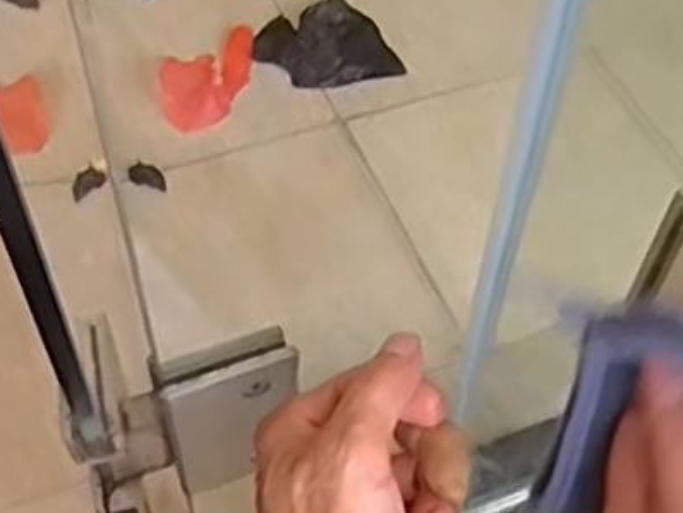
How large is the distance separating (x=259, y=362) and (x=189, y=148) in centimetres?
62.5

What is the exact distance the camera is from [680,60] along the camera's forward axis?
102.7cm

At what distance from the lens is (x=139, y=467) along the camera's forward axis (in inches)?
16.74

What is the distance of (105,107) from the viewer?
3.267 feet

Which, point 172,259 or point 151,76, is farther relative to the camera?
point 151,76

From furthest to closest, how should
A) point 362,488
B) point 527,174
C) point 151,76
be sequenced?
1. point 151,76
2. point 527,174
3. point 362,488

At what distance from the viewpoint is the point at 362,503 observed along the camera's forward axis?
1.038 feet

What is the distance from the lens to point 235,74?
1.049 meters

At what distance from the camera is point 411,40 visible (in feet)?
3.454

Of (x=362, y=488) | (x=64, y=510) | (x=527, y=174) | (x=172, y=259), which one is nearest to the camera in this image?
(x=362, y=488)

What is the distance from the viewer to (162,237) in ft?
3.050

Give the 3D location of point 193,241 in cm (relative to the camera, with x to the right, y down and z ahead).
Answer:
(-13.7, -1.4, 93.7)

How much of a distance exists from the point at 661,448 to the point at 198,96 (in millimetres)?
802

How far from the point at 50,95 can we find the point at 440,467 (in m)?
0.765

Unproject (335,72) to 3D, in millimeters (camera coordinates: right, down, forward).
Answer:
(-6, -187, 1041)

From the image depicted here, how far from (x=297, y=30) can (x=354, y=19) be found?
0.199 feet

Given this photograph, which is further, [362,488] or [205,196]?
[205,196]

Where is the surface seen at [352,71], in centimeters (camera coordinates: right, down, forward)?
(1.1, -18.9, 104.1)

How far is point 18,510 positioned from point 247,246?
308mm

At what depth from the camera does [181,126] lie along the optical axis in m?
0.999

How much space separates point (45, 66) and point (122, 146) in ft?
0.449

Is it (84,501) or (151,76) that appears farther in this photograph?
(151,76)

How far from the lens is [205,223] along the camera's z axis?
95.0 centimetres
